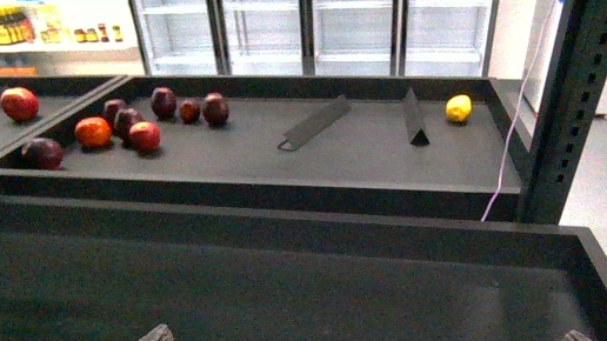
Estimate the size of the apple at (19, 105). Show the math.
Physical span ≈ 10.3 cm
Edges: (19, 87), (19, 121)
Span in the image = 121 - 87 = 34 px
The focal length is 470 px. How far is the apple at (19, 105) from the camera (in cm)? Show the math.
Distance from the camera = focal length × physical span / span in the image = 470 × 10.3 / 34 = 142.4 cm
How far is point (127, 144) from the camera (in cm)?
123.2
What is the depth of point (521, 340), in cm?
64.8
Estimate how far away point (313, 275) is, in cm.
77.5
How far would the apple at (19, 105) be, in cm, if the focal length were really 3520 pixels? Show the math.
Distance from the camera = focal length × physical span / span in the image = 3520 × 10.3 / 34 = 1066.4 cm
